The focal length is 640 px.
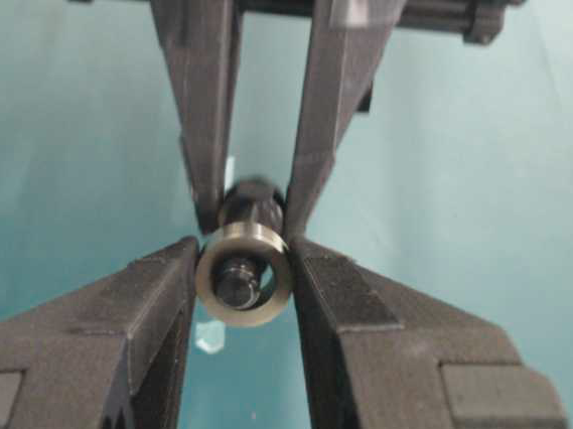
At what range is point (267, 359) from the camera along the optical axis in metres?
0.20

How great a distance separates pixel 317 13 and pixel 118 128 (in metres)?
0.13

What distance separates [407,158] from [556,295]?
73 millimetres

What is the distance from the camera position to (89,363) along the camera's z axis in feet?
0.24

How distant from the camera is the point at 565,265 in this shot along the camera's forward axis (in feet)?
0.78

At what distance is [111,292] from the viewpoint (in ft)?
0.32

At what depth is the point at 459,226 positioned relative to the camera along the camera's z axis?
0.24 m

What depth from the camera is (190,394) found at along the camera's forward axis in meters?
0.19

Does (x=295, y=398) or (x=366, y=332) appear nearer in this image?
(x=366, y=332)

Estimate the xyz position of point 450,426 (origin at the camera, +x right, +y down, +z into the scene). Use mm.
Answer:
(16, 21, 64)

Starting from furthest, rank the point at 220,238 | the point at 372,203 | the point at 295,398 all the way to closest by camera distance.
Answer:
the point at 372,203 > the point at 295,398 > the point at 220,238

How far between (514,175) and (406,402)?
20.7 cm

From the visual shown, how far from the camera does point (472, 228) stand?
0.784ft

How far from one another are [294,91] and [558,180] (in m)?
0.11

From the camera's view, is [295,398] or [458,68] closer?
[295,398]

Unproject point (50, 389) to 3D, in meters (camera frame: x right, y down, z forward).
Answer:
(-0.025, 0.019, 0.068)

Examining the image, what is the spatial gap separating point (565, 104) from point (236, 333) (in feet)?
0.60

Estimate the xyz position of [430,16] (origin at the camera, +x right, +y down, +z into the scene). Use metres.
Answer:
(0.031, -0.043, 0.140)

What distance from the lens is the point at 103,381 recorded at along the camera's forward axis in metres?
0.07

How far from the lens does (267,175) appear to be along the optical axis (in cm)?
23.4

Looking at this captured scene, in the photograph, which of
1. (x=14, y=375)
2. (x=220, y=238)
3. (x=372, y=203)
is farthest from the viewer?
(x=372, y=203)

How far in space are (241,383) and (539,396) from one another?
5.29 inches

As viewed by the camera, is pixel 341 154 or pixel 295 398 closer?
pixel 295 398
